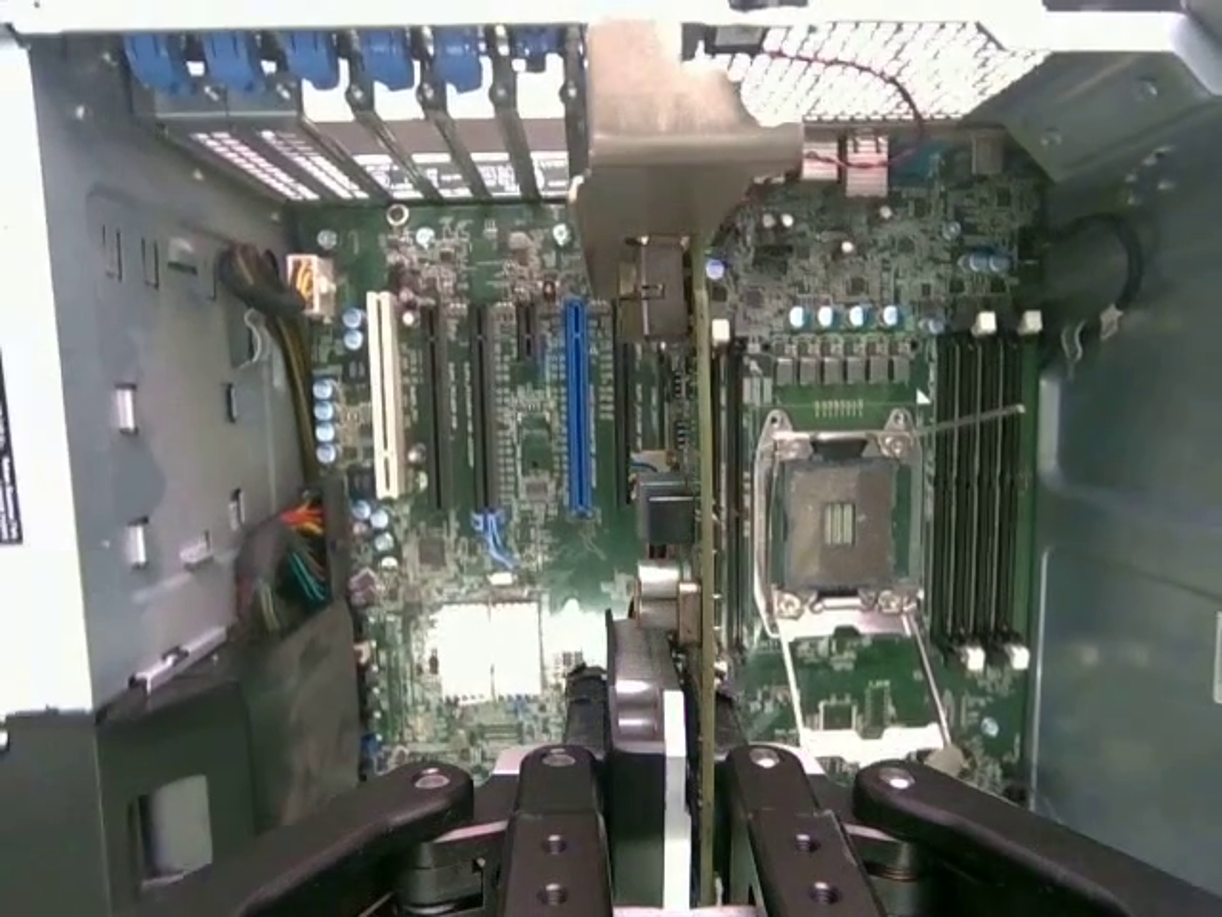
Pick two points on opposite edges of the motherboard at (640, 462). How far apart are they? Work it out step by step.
Physical span ≈ 31.5 cm
Opposite edges: (320, 458), (1030, 468)
Span in pixels = √((1030 - 320)² + (468 - 458)²) = 710 px
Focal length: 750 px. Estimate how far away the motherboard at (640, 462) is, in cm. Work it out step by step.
Depth = focal length · physical span / span in pixels = 750 · 31.5 / 710 = 33.3 cm
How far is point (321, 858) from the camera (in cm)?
8.1
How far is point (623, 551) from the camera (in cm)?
33.7
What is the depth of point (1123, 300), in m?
0.28
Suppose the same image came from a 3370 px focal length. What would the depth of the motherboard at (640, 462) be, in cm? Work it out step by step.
Depth = focal length · physical span / span in pixels = 3370 · 31.5 / 710 = 149.5 cm
